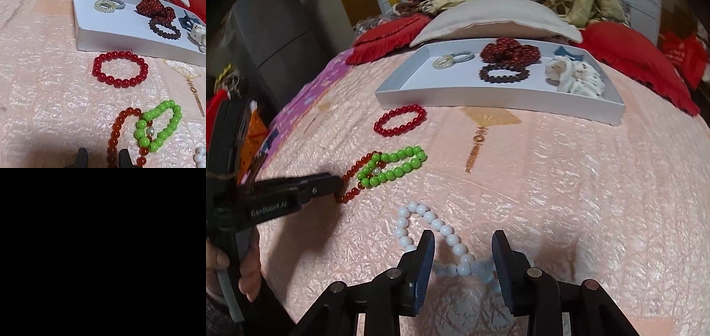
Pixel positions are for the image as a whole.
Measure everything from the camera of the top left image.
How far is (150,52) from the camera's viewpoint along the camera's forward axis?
217 mm

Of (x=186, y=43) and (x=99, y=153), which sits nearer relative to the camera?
(x=99, y=153)

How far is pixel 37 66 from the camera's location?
16.7 cm

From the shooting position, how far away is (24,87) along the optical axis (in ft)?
0.483

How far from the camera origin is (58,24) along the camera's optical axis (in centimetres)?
22.9

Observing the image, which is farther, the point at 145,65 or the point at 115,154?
the point at 145,65

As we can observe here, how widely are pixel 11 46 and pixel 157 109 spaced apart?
195mm

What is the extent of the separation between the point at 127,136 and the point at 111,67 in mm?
86

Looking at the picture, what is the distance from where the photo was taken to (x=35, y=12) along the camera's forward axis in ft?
0.811

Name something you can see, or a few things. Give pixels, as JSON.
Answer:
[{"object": "orange-red bead bracelet", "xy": [113, 140]}]

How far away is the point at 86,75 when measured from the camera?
173mm

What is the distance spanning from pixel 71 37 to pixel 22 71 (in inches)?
3.35

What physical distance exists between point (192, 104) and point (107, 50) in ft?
0.431

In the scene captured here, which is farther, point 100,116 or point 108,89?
point 108,89

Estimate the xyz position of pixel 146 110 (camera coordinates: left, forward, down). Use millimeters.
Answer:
(-46, 162, 26)

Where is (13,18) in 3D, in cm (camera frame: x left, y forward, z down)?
(15.1, 22.9, -12.2)

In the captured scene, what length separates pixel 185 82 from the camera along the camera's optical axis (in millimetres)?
210

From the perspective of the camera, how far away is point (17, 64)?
0.539ft
